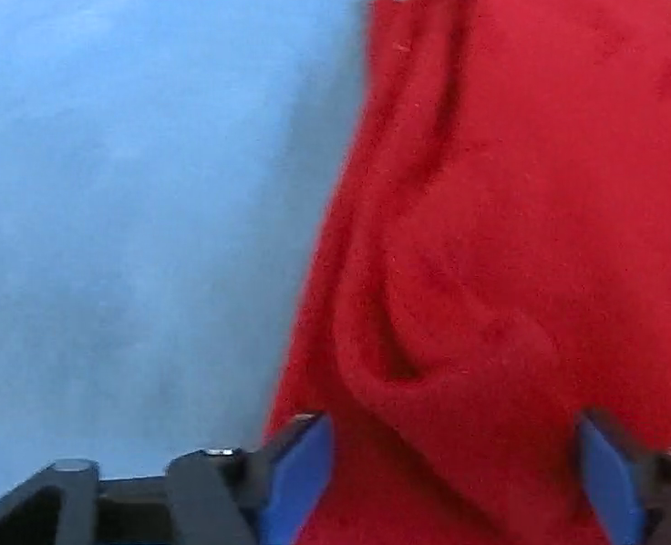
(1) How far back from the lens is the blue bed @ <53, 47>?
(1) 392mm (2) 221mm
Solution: 2
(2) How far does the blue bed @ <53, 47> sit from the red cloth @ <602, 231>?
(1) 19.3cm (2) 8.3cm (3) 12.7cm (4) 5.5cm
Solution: 1
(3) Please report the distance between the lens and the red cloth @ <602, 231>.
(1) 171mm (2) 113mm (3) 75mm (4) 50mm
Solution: 1
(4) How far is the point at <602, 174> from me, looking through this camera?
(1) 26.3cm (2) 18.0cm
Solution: 2
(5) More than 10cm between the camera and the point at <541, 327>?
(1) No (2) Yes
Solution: 2
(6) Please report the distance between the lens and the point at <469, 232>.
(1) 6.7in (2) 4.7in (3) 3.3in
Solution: 1
